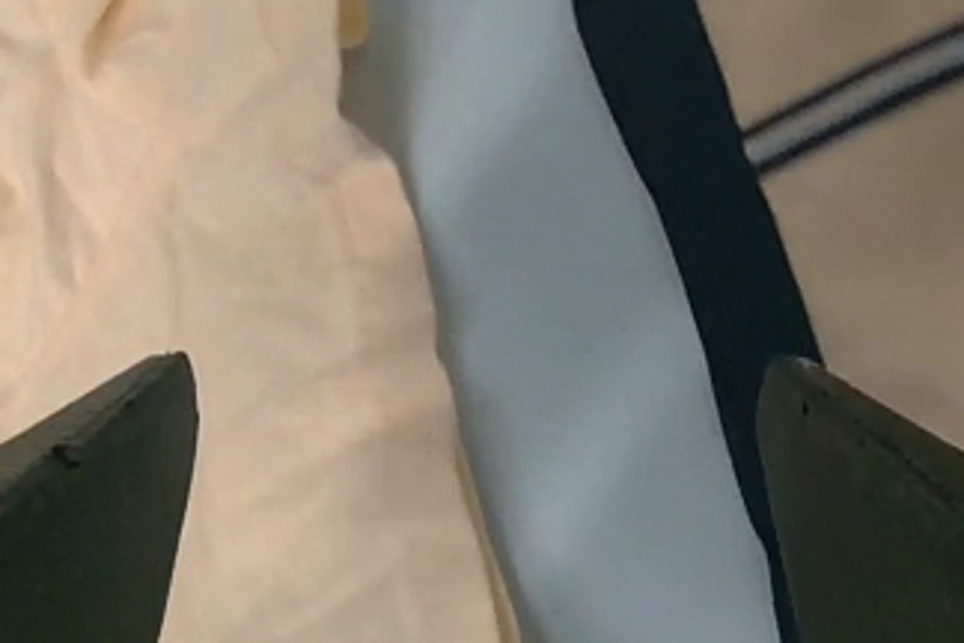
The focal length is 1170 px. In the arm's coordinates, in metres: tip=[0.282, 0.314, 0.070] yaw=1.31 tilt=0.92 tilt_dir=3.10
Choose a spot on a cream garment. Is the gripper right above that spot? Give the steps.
Cream garment: pixel (25, 147)
Where the gripper would land: (556, 332)
Offset right in the image ~ -0.108 m
Offset up in the image ~ 0.034 m
Image right, in the arm's axes = (cos(yaw), sin(yaw)) = (cos(1.31), sin(1.31)) = (0.258, 0.966)
Image up, in the arm's axes = (-sin(yaw), cos(yaw)) = (-0.966, 0.258)
Move = offset right * image right + offset up * image up = -0.108 * (0.258, 0.966) + 0.034 * (-0.966, 0.258) = (-0.061, -0.096) m
Goal = tip + move = (0.282, 0.314) + (-0.061, -0.096) = (0.221, 0.218) m
Length of the move = sqrt((-0.061)**2 + (-0.096)**2) = 0.114 m
Lined up (within 0.02 m)? 0.114 >= 0.02, so no
